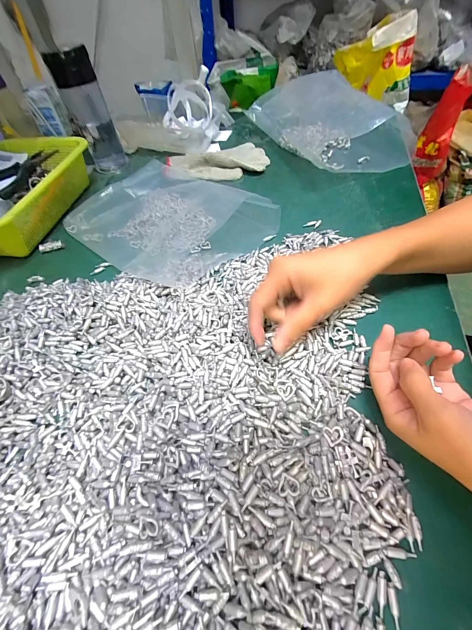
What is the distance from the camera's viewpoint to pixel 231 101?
145.1 centimetres

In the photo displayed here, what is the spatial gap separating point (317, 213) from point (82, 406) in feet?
1.279

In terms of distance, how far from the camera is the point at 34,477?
0.221 metres

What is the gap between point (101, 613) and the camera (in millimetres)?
169

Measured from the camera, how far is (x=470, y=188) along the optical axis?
4.539 ft

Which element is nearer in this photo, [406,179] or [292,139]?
[406,179]

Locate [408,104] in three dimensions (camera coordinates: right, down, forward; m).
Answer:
(0.776, -0.946, 1.244)

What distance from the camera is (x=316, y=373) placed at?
249 mm

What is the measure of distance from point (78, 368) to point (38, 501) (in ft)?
0.383

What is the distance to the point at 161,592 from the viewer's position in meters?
0.172

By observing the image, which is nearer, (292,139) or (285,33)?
(292,139)

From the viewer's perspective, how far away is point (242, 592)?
0.172 m

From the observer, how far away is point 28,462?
0.229m

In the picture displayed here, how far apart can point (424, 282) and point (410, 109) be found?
147.6 cm

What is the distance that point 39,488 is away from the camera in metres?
0.214

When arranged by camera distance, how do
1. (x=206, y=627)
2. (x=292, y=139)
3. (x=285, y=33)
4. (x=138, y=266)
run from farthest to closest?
1. (x=285, y=33)
2. (x=292, y=139)
3. (x=138, y=266)
4. (x=206, y=627)

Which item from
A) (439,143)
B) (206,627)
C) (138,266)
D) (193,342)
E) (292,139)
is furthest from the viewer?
(439,143)

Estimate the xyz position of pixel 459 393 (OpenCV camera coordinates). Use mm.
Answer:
(173, 61, 214)

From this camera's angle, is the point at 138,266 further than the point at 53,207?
No

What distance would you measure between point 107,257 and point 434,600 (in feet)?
1.501

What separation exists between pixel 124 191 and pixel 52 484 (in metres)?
0.445

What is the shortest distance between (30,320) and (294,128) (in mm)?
609

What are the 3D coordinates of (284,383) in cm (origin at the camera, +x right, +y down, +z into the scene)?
(4.3, 6.0, 24.3)
